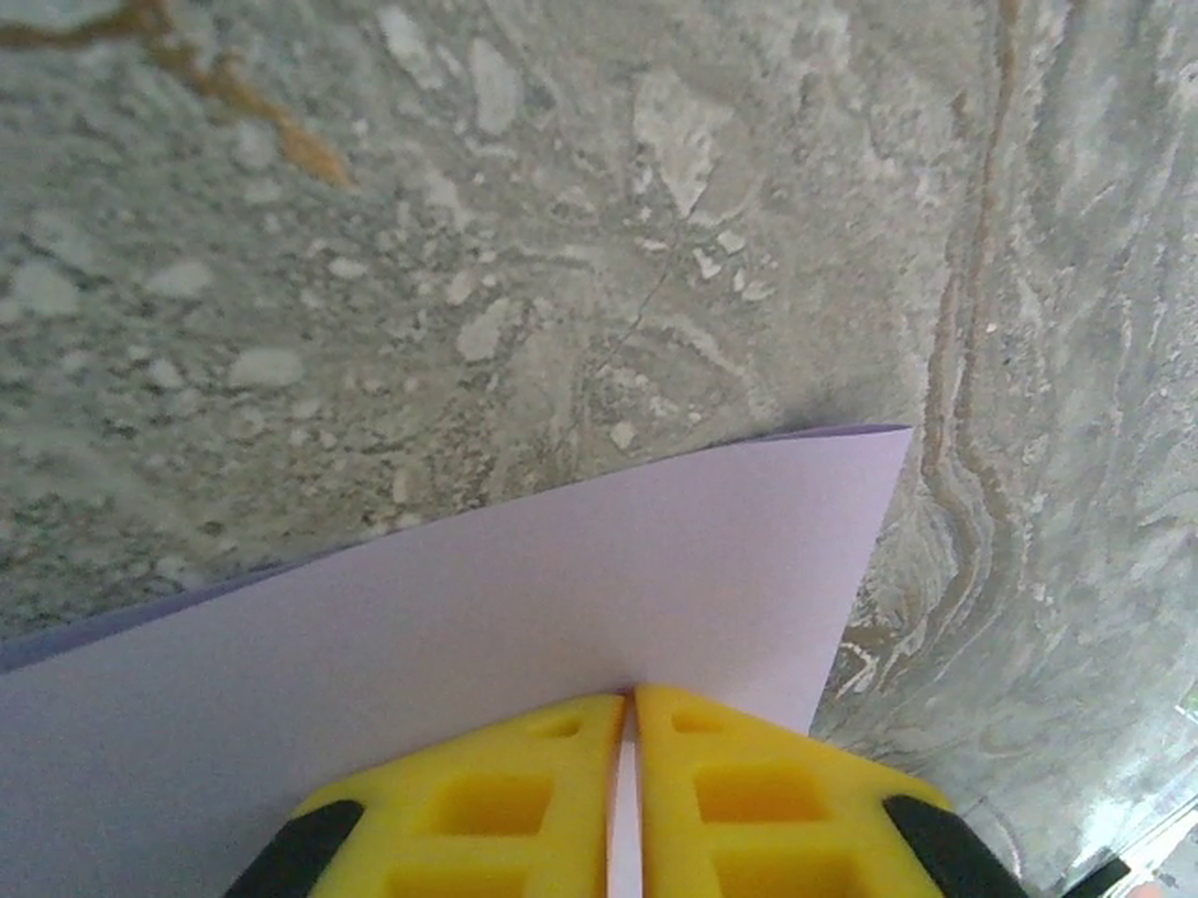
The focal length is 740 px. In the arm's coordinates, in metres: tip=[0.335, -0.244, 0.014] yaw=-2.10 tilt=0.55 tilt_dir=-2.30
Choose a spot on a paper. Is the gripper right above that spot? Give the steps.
Paper: at (160, 743)
Where the gripper would land: (618, 725)
Offset right in the image ≈ -0.044 m
Offset up in the image ≈ 0.028 m (measured in the arm's xy plane; from this camera angle, the point appears below the landing spot)
Image right, in the arm's axes = (cos(yaw), sin(yaw)) = (cos(-2.10), sin(-2.10)) = (-0.505, -0.863)
Image up, in the arm's axes = (-sin(yaw), cos(yaw)) = (0.863, -0.505)
Move = offset right * image right + offset up * image up = -0.044 * (-0.505, -0.863) + 0.028 * (0.863, -0.505) = (0.046, 0.024) m
New position = tip + move = (0.335, -0.244) + (0.046, 0.024) = (0.381, -0.220) m
Length of the move = sqrt(0.046^2 + 0.024^2) = 0.052 m
Lined up (within 0.02 m)? 0.052 >= 0.02, so no
